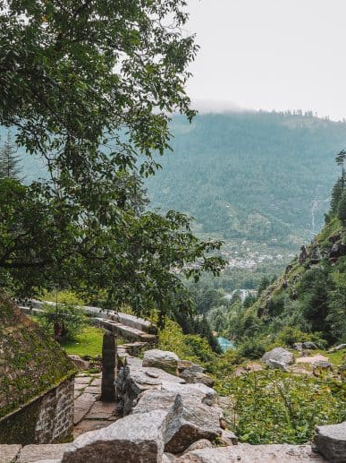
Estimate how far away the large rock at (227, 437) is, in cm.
448.4
